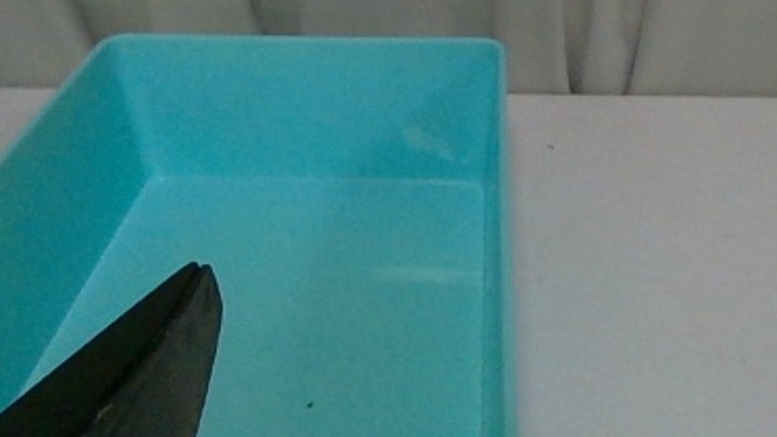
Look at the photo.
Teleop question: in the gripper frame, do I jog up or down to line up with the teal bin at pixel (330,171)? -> down
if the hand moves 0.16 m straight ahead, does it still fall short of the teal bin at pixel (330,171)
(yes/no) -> yes
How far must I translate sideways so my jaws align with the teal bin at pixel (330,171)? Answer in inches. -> left: 3.5 in
